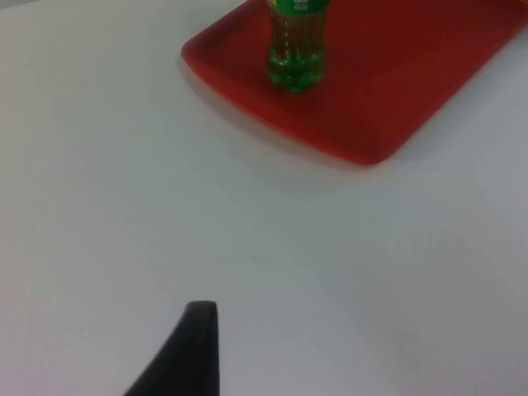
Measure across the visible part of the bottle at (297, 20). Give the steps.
Actual size: about 4.9 cm
Endpoints: (270, 20), (325, 20)
Size in pixels = 325 - 270 = 55 px
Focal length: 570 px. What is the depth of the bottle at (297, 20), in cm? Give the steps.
Distance = focal length * actual size / size in pixels = 570 * 4.9 / 55 = 50.8 cm
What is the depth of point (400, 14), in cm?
65.1
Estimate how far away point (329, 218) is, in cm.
48.1
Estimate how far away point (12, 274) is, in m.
0.463
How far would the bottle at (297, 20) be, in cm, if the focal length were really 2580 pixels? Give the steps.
Distance = focal length * actual size / size in pixels = 2580 * 4.9 / 55 = 229.9 cm
